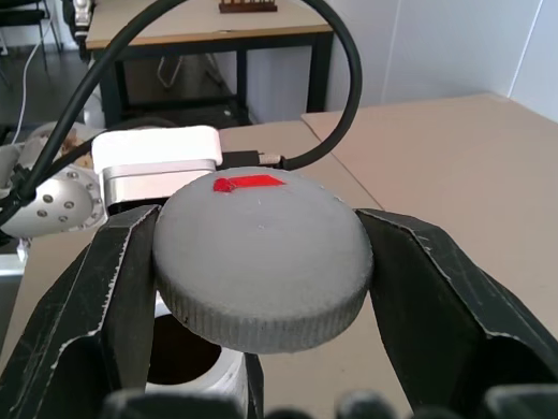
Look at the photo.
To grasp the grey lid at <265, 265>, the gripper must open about 45 millimeters.
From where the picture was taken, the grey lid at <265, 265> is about 84 millimeters away.
